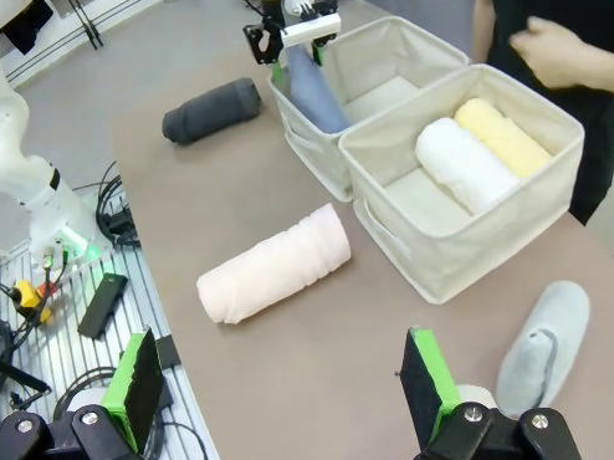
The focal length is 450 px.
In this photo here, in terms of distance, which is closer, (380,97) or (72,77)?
(380,97)

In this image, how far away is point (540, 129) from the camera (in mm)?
587

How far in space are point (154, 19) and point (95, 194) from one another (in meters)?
3.028

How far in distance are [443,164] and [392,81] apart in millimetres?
306

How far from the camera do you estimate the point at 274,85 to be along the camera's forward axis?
2.409ft

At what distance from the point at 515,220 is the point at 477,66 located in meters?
0.257

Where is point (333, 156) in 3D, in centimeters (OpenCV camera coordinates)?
(3.8, -10.4, 63.5)

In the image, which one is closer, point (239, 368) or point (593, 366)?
point (593, 366)

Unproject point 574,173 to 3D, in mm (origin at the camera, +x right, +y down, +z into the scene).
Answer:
(364, -73, 536)

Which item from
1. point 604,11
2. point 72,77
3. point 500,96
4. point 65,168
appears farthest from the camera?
point 72,77

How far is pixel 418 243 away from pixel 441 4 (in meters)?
2.744

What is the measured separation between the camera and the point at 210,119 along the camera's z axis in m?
0.865

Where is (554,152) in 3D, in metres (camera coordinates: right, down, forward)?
(0.354, -0.107, 0.572)

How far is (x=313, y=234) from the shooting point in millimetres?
602

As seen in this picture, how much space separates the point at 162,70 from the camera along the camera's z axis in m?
2.888

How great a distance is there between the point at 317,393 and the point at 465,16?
2.706 meters

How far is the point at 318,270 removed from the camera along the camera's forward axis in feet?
1.993

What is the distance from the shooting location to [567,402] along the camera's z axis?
0.457 metres

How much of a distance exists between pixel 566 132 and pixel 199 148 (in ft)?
2.196

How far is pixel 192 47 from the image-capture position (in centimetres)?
297.6

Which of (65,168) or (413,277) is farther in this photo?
(65,168)

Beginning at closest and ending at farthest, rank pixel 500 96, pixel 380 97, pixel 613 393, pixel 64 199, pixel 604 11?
pixel 613 393, pixel 604 11, pixel 500 96, pixel 380 97, pixel 64 199

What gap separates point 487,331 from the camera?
538mm
